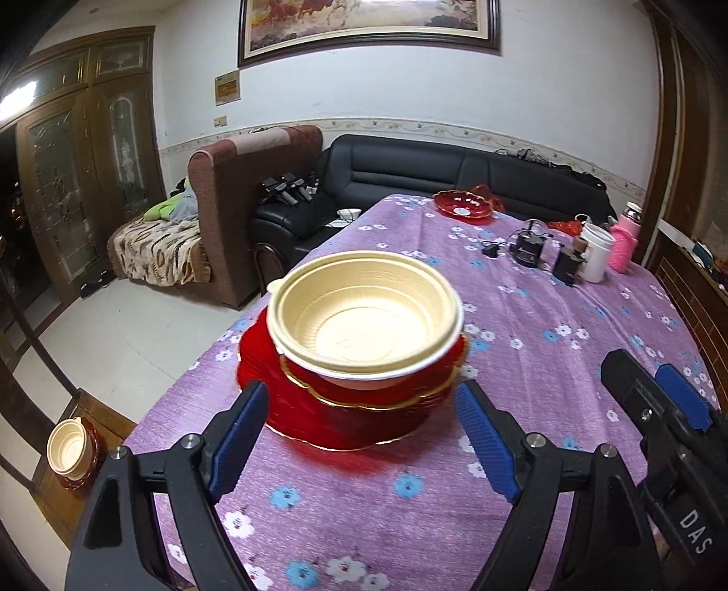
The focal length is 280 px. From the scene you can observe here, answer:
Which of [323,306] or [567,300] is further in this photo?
[567,300]

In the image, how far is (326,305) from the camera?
26.6 centimetres

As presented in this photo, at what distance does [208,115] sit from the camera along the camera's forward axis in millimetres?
1814

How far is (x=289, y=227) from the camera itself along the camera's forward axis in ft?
4.175

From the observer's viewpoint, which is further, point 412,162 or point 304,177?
point 304,177

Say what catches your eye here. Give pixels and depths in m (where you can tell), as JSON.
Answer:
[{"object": "red plates", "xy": [346, 409]}, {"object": "cream bowl", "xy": [364, 318], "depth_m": 0.263}, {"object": "table", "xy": [546, 364], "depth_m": 0.291}]

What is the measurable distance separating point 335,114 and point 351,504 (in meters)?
2.052

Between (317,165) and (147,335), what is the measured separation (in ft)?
4.999

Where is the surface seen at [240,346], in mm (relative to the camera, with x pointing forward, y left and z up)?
(247, 118, -38)

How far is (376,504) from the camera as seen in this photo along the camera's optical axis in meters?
0.178

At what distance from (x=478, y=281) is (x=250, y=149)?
1249mm

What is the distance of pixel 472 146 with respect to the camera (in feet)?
4.739

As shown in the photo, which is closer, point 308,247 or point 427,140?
point 308,247

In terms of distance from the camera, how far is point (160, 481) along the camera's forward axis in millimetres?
53

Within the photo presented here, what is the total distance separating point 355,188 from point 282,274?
65.2cm

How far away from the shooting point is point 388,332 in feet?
0.816

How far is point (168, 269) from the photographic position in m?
1.440

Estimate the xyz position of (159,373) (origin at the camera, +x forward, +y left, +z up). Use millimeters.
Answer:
(1136, 1053, -349)
